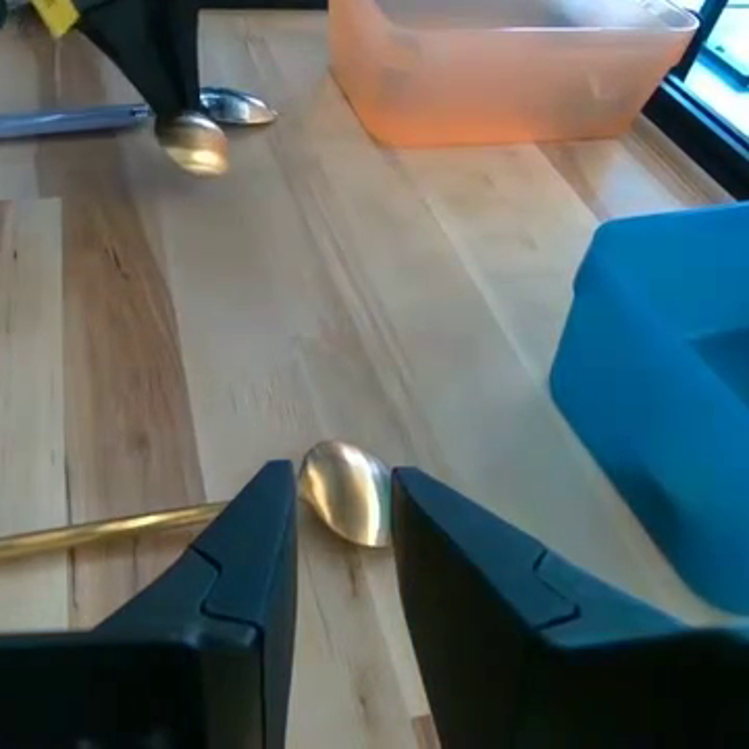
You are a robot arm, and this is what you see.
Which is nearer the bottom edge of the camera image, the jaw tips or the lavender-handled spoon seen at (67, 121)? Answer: the jaw tips
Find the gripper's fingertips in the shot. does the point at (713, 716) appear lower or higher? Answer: lower
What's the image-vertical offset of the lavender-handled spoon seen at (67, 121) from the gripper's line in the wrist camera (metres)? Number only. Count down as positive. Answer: -0.057
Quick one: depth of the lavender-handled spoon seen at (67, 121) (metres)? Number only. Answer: 0.351
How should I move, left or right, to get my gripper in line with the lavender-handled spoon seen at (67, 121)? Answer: left
